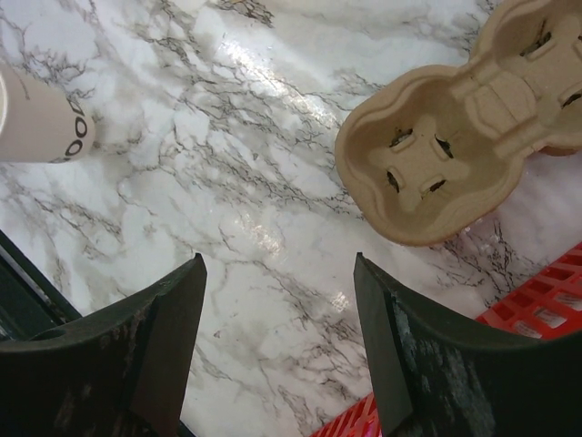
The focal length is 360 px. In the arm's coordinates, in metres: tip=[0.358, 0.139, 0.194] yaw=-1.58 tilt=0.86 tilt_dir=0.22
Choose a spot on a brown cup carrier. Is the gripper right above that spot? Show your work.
Brown cup carrier: at (431, 152)
Spot straight below the gripper: (339, 233)
Gap right in the picture ≈ 0.074 m
Gap up in the picture ≈ 0.064 m
Picture right, in the arm's axes = (cos(yaw), sin(yaw)) = (cos(-1.58), sin(-1.58)) = (-0.009, -1.000)
Picture up, in the arm's axes = (-sin(yaw), cos(yaw)) = (1.000, -0.009)
Move = gap right × picture right + gap up × picture up = 0.074 × (-0.009, -1.000) + 0.064 × (1.000, -0.009) = (0.063, -0.075) m
Goal = tip + move = (0.358, 0.139) + (0.063, -0.075) = (0.421, 0.064) m
Length of the move = √(0.063² + (-0.075)²) = 0.098 m
Lined up (within 0.02 m)? 0.098 ≥ 0.02, so no
